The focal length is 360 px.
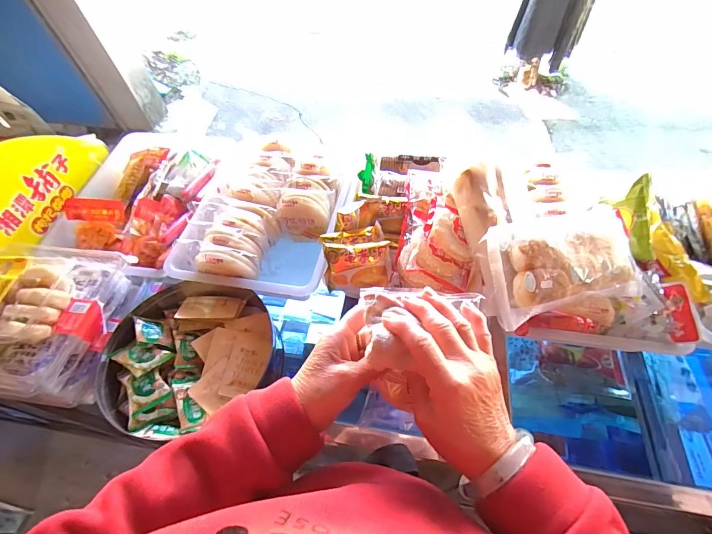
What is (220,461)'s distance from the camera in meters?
0.270

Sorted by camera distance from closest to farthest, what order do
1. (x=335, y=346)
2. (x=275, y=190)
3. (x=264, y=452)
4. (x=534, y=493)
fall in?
(x=534, y=493) < (x=264, y=452) < (x=335, y=346) < (x=275, y=190)

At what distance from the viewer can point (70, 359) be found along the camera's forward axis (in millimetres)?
466

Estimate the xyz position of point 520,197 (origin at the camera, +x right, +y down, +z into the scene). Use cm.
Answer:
(26.3, -11.1, 58.3)

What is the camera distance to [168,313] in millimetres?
561

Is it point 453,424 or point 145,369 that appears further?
point 145,369

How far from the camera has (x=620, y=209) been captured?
0.535 m

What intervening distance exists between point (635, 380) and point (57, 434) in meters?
1.530

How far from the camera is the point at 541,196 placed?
22.86 inches

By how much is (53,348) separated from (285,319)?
1.221ft

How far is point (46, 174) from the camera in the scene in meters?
0.628

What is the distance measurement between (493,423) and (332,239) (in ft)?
1.112

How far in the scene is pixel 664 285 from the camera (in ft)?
1.589

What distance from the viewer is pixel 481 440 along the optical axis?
26.4cm

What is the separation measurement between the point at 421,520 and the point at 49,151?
790 millimetres

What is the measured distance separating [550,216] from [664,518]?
110.4 cm

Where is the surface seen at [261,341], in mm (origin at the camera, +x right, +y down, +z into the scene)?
(-136, 108, 526)

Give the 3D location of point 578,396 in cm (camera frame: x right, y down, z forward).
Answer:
(39.9, 23.1, 65.2)

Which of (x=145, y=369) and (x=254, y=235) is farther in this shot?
(x=254, y=235)

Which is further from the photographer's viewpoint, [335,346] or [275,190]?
[275,190]

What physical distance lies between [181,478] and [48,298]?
1.072 feet

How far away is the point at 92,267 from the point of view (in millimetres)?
539

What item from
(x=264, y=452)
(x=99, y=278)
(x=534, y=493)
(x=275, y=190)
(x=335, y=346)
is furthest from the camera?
(x=275, y=190)
